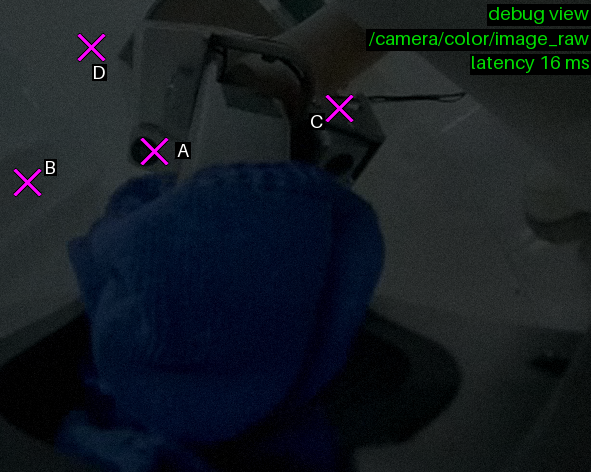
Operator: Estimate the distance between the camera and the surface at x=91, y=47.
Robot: 61.2 cm
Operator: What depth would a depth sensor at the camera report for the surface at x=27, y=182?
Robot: 15.5 cm
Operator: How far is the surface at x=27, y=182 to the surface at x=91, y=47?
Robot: 82.2 cm
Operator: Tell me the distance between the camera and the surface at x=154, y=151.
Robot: 14.3 cm
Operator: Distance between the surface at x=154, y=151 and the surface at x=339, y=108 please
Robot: 10.9 cm
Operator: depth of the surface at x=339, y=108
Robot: 15.9 cm
